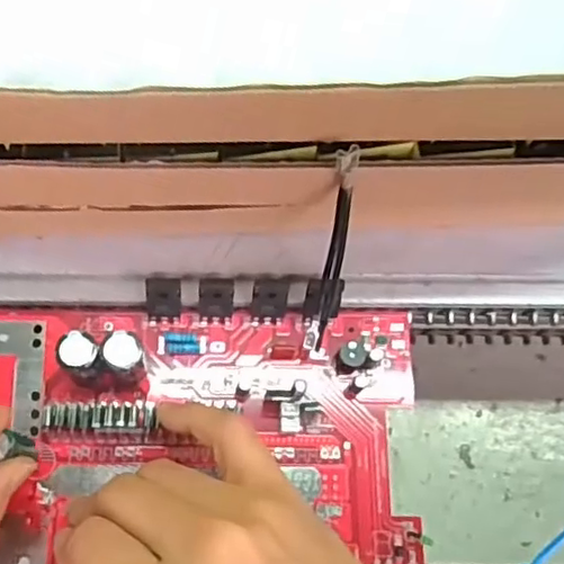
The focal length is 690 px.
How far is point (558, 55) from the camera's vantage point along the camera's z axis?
267 mm

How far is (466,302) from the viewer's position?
0.331m

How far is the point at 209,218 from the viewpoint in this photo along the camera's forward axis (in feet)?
1.060

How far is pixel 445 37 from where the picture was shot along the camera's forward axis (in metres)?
0.269

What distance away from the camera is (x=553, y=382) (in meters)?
0.445

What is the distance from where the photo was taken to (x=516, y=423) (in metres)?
0.424

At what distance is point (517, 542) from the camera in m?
0.397

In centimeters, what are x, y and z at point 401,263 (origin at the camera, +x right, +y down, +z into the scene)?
(5.1, -0.6, 32.5)

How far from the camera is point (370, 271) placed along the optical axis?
0.324m

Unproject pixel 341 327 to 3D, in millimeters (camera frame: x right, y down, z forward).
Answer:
(26, 22, 324)

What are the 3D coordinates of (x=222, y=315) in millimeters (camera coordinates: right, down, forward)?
(-28, 16, 311)

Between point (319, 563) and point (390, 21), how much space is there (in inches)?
7.51

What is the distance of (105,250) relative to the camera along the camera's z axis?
1.029 ft
